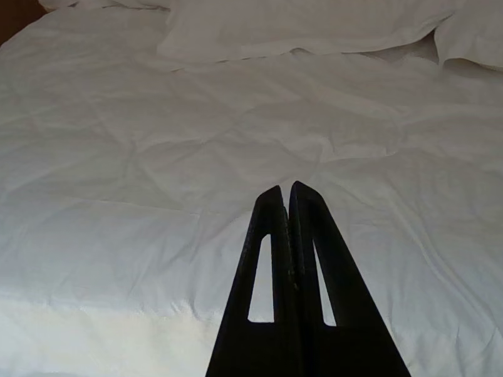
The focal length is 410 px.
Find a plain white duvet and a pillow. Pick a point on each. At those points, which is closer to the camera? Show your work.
Plain white duvet: pixel (53, 191), depth ≈ 61.0 cm
Pillow: pixel (234, 22), depth ≈ 91.0 cm
Compare the depths: 61.0 < 91.0
Closer to the camera: plain white duvet
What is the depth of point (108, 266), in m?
0.519
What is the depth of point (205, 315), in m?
0.483
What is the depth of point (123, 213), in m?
0.574
